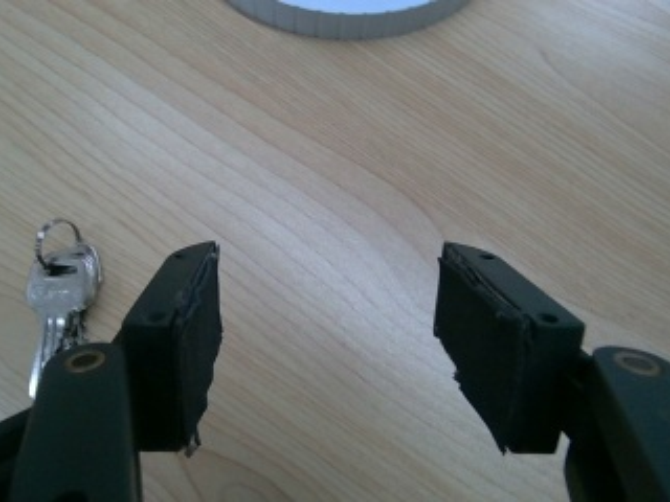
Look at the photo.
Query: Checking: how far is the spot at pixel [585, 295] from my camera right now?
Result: 7.5 inches
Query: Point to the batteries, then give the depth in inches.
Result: I can't tell, because I don't see any batteries.
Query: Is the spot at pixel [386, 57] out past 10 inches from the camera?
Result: No
